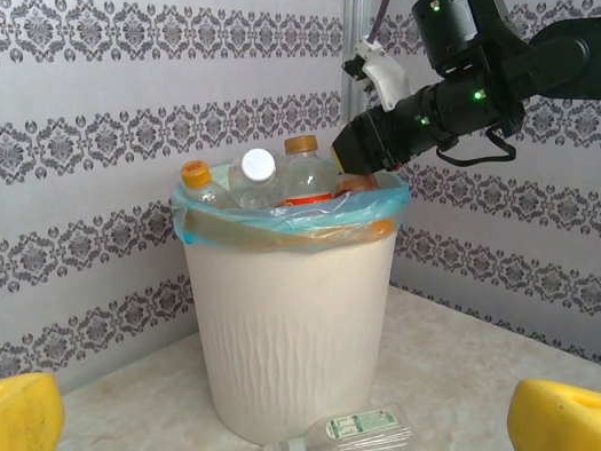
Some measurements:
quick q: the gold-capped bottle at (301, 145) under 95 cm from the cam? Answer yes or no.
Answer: Yes
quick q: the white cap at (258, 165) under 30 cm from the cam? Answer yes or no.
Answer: No
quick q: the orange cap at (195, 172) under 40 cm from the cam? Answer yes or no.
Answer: No
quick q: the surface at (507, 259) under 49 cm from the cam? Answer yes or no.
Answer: No
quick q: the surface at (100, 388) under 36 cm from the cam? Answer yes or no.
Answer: No
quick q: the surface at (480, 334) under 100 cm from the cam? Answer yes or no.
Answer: Yes
